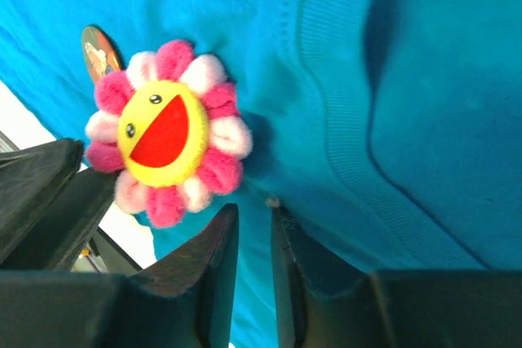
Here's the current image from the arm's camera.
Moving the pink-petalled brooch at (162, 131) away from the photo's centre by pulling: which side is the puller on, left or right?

left

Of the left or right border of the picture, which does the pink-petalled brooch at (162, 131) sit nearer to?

left

